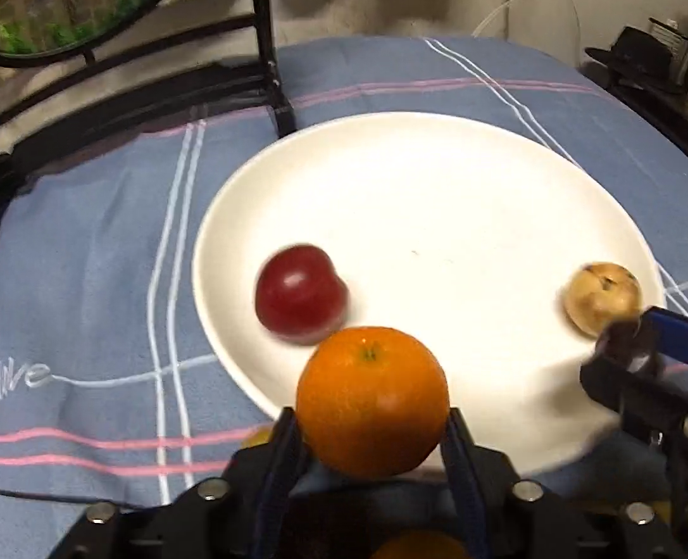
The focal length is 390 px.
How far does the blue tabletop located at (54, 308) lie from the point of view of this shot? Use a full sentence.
Relative to the camera, the blue tabletop located at (54, 308) sits at a depth of 8.2in.
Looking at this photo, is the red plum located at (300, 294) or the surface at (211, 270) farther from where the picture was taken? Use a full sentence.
Comparing the surface at (211, 270) and the red plum located at (300, 294), the more distant object is the surface at (211, 270).
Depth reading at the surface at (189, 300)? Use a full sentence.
Along the camera's viewing axis, the surface at (189, 300) is 8.0in out.
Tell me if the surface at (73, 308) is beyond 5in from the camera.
Yes.
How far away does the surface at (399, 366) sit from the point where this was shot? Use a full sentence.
The picture puts the surface at (399, 366) at a depth of 3.9in.
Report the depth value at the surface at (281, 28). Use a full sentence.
The distance between the camera and the surface at (281, 28) comes out to 33.0in.
